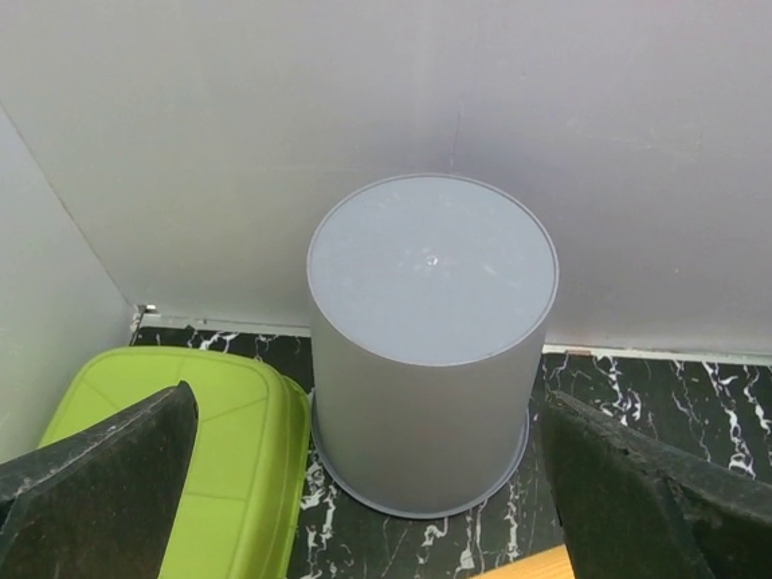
What's the straight-line gap from fingertip to the grey cylinder @ (431, 336)?
(1) 55.0 centimetres
(2) 115.7 centimetres
(3) 26.2 centimetres
-> 3
